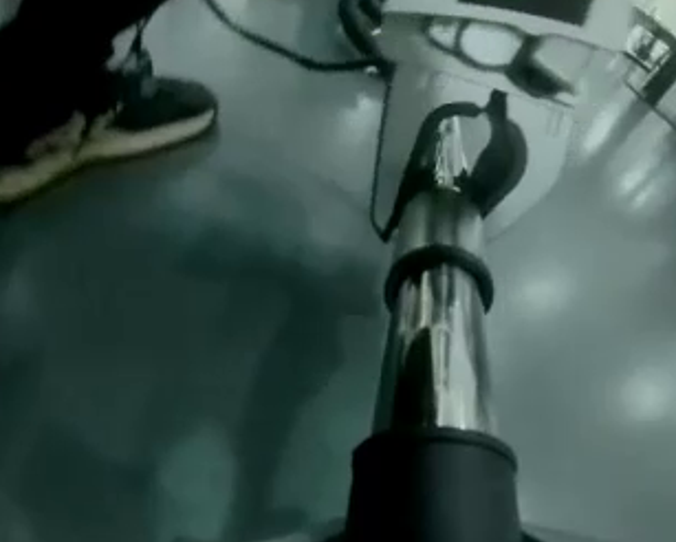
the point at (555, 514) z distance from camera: 0.18 m
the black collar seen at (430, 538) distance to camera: 0.06 m
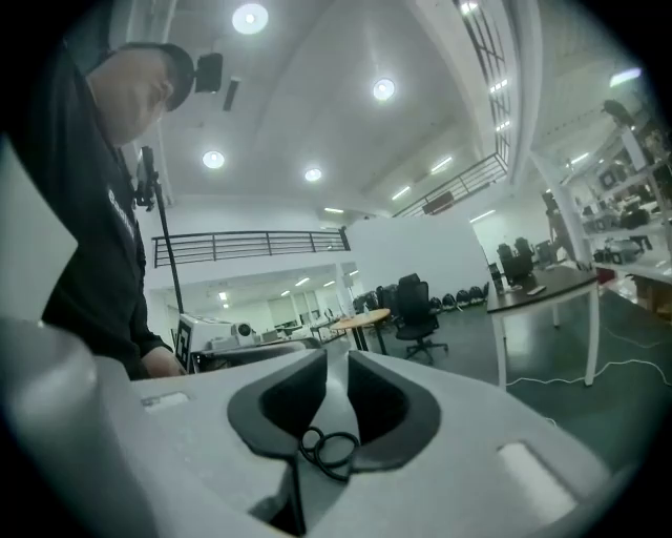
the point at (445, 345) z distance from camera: 1.63 m
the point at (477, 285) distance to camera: 2.66 m
